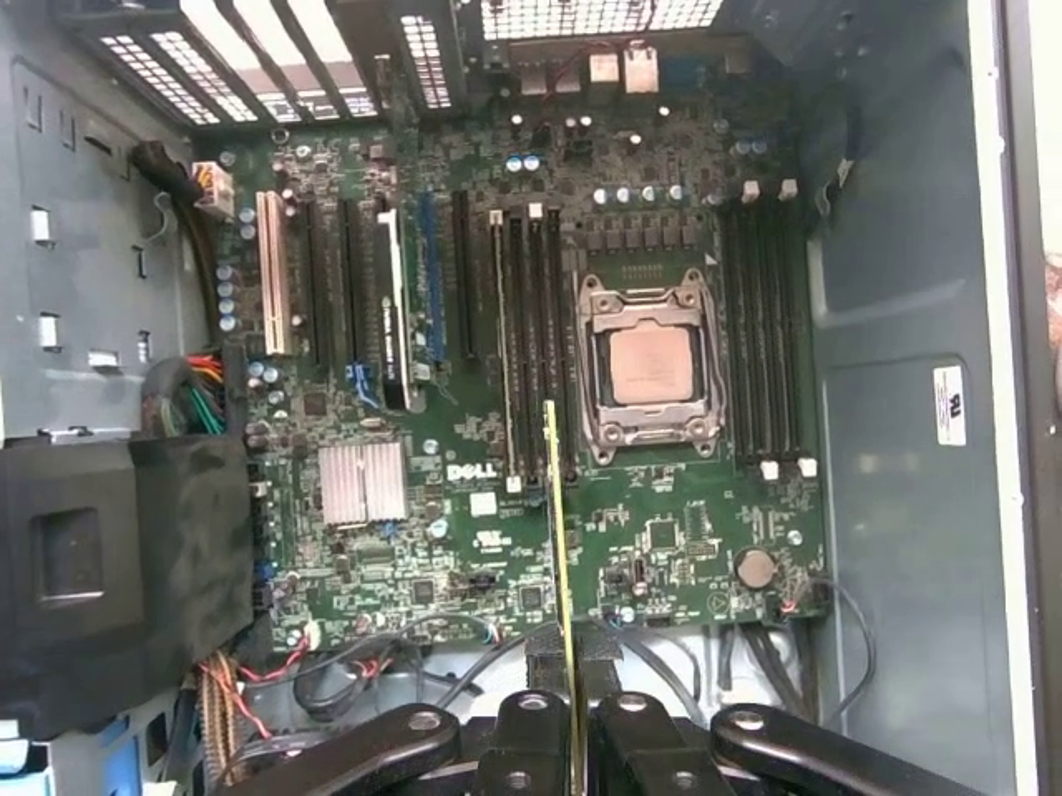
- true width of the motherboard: 30.2 centimeters
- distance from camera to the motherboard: 35.8 centimeters
